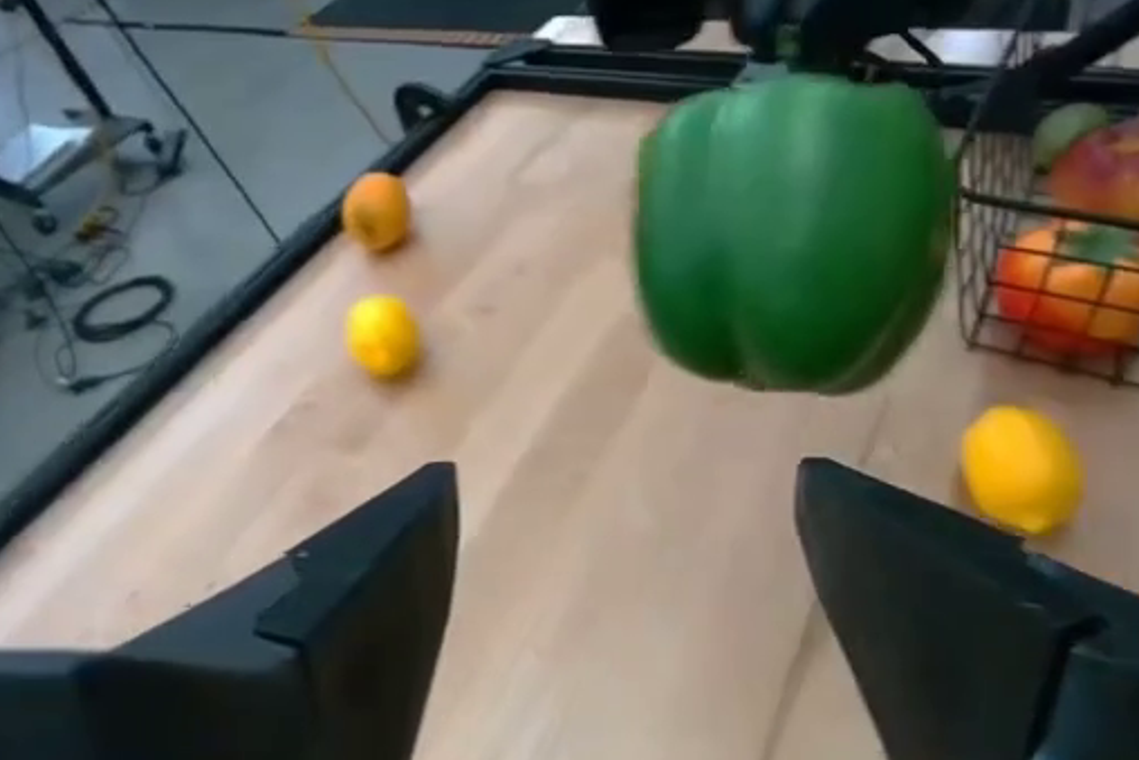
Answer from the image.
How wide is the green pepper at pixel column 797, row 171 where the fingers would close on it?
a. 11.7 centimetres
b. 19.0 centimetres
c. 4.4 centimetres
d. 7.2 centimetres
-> d.
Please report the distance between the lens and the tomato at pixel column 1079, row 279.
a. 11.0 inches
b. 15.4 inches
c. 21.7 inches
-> b.
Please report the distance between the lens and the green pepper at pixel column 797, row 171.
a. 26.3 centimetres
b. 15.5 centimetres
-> b.
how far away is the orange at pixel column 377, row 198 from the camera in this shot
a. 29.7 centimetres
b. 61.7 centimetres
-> b.
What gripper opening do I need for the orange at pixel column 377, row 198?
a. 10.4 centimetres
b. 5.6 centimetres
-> b.
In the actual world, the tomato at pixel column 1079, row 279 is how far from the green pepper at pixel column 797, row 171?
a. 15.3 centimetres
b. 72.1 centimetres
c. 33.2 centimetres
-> c.
